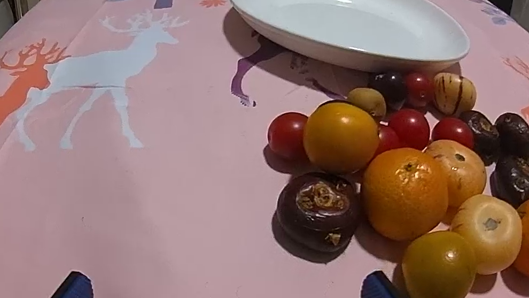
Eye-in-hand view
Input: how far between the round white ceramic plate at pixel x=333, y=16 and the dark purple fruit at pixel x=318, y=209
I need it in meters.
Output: roughly 0.271 meters
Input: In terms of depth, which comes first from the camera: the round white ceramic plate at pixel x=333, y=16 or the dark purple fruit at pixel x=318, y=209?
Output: the dark purple fruit
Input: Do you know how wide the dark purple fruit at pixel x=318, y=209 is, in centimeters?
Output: roughly 4.0 centimeters
